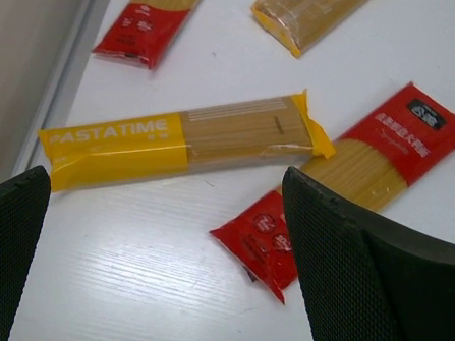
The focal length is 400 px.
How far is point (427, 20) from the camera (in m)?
0.529
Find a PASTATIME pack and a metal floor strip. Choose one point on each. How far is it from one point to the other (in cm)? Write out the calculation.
PASTATIME pack: pixel (179, 140), depth ≈ 42.4 cm
Metal floor strip: pixel (82, 33), depth ≈ 56.6 cm
Offset across the image ≈ 20.2 cm
Depth offset = 56.6 - 42.4 = 14.2 cm
Distance = sqrt(offset across the image^2 + depth offset^2) = sqrt(20.2^2 + 14.2^2) = 24.7 cm
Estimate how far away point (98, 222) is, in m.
0.427
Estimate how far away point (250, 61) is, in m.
0.512
